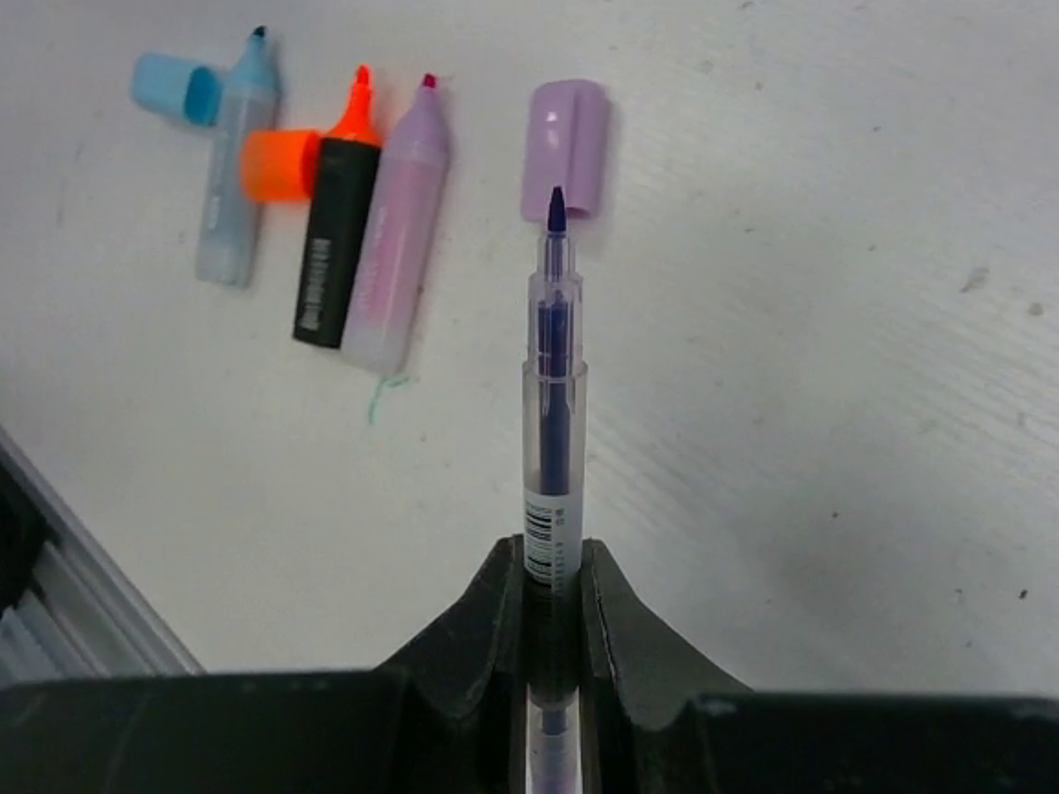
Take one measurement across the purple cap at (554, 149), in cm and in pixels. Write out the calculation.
Actual size: about 2.4 cm
Edge pixels: (526, 147), (604, 154)
Apparent size = sqrt((604 - 526)^2 + (154 - 147)^2) = 78 px
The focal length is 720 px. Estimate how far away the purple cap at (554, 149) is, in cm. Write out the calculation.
Depth = focal length * actual size / apparent size = 720 * 2.4 / 78 = 22.2 cm
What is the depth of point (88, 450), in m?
0.34
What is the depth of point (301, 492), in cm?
27.7
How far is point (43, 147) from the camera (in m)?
0.36
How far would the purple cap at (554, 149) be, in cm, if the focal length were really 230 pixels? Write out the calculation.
Depth = focal length * actual size / apparent size = 230 * 2.4 / 78 = 7.1 cm
